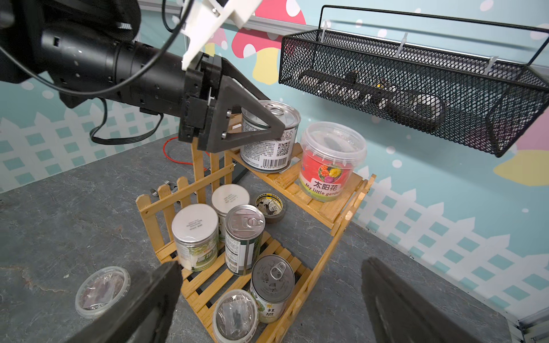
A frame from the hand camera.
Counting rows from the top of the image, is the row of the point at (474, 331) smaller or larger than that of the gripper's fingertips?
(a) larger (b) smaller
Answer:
(a) larger
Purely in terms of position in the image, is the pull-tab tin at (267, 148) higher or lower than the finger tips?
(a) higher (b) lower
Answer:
(a) higher
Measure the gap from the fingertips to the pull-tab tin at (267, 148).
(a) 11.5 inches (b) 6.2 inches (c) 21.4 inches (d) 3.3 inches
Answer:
(b) 6.2 inches
